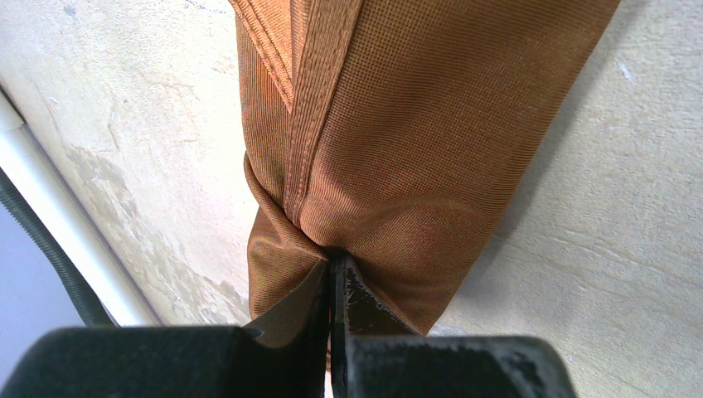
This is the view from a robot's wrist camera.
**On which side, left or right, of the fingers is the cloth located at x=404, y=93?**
Right.

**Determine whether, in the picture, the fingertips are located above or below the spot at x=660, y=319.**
Above.

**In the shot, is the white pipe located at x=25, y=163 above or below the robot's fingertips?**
Above.

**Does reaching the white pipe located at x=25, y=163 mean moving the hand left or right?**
Left.

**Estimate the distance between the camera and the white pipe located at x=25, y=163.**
Around 285mm.

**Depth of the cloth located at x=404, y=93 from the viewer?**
Around 79mm.

